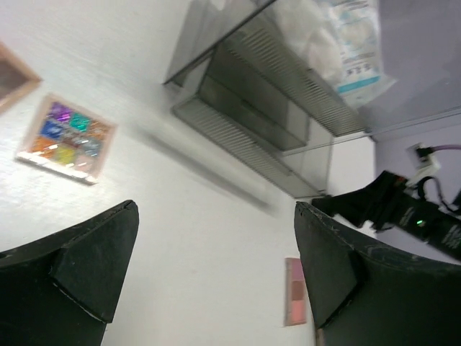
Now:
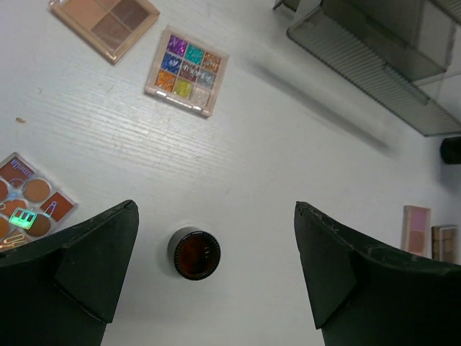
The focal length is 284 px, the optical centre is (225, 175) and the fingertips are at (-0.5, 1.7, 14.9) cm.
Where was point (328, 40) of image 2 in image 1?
[207, 120]
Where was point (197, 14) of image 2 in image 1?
[84, 83]
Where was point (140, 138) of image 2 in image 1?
[8, 208]
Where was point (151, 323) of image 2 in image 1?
out of view
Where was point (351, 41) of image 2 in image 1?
[226, 123]
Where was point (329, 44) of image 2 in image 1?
[209, 123]
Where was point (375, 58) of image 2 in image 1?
[246, 137]
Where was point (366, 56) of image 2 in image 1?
[239, 135]
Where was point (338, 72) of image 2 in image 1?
[220, 145]
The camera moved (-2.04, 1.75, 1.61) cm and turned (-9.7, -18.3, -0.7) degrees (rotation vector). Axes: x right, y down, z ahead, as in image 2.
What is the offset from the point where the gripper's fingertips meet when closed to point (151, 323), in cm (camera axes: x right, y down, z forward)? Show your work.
Same point in image 1: out of view, so can't triangulate
Depth by eye ≈ 27.3 cm
Right of the camera = (x - centre x) · depth / focal length = (151 - 225) · 27.3 / 284 = -7.1 cm
Down from the camera = (y - centre y) · depth / focal length = (323 - 175) · 27.3 / 284 = 14.2 cm
From the fingertips = (right, down, depth) - fingertips = (-7.1, 14.2, 27.3) - (-0.5, 1.7, 14.9) = (-6.6, 12.5, 12.4) cm
Would the fingertips close on that exact spot? no
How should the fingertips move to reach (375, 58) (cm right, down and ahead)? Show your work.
Same point in image 1: (246, 137)
Lens distortion: small, but the shift is too small to rely on once the turn is undone
Depth by eye ≈ 25.6 cm
Right of the camera ≈ 13.8 cm
Down from the camera ≈ -10.8 cm
From the fingertips = (right, down, depth) - fingertips = (13.8, -10.8, 25.6) - (-0.5, 1.7, 14.9) = (14.3, -12.5, 10.7) cm
Would the fingertips close on that exact spot? no
